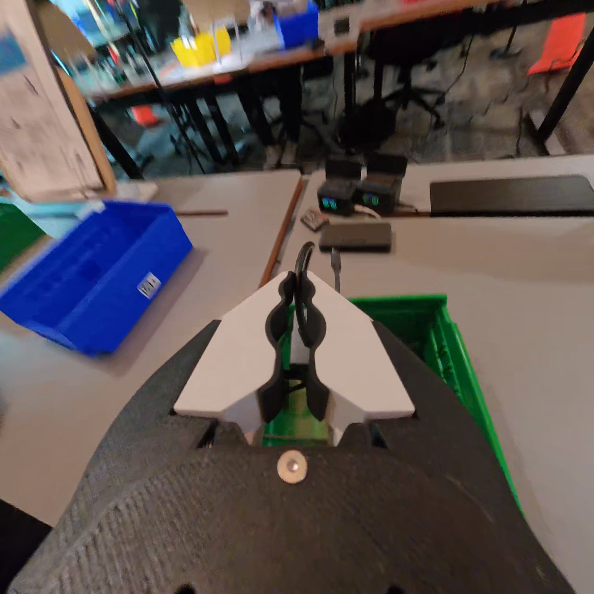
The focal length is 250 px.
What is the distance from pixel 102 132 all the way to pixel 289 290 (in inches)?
49.76

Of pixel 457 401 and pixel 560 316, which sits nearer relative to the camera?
pixel 457 401

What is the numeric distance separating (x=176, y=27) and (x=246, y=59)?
5.015 feet

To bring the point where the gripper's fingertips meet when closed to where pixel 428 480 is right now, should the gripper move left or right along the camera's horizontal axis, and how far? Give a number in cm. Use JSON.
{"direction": "right", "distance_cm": 2.6}

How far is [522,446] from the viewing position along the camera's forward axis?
269mm

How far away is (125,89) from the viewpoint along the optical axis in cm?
155.6

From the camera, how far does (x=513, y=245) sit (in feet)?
1.333

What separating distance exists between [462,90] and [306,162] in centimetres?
152.2

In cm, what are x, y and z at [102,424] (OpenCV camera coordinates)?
(-29.1, 19.1, 37.3)

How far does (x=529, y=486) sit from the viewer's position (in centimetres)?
25.1

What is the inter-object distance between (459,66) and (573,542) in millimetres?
3543

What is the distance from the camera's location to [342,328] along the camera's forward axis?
0.301ft

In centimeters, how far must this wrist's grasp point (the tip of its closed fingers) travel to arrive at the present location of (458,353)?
19.6

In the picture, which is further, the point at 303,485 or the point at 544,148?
the point at 544,148

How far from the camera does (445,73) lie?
2.399 meters

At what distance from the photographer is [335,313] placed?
0.325ft

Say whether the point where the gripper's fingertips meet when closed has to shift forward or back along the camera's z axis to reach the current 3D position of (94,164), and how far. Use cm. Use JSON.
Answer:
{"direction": "forward", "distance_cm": 40.0}

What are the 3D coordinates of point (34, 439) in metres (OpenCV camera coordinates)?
(-0.403, 0.218, 0.382)

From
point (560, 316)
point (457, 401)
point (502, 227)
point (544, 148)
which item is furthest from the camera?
point (544, 148)

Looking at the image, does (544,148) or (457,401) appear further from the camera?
(544,148)

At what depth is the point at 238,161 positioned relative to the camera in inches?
90.21

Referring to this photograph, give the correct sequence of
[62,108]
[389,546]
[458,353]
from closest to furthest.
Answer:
[389,546] < [458,353] < [62,108]

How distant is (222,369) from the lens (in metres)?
0.075

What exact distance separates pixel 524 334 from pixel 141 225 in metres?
0.731

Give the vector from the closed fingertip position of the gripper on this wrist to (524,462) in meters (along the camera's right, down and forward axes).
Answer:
(0.239, 0.189, 0.109)

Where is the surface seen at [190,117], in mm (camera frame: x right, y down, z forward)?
(-896, -1507, 2095)

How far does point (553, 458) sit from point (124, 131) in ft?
11.761
